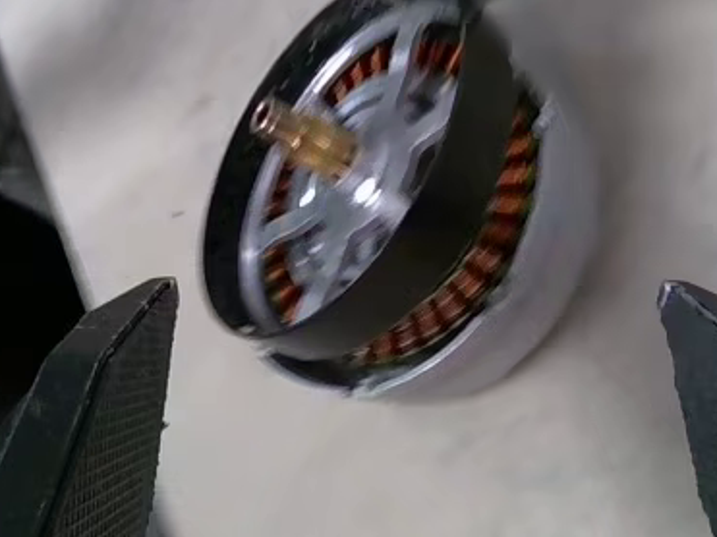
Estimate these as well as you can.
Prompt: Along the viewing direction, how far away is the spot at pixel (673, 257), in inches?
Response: 5.9 inches

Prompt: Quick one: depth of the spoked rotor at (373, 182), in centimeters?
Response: 15.9 centimeters

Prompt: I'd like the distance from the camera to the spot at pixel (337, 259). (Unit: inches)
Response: 6.4 inches

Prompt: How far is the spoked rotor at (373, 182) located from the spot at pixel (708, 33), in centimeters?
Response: 7.6 centimeters

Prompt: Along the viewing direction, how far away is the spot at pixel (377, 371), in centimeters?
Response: 15.7 centimeters

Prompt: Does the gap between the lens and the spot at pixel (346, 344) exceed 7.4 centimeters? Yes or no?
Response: yes

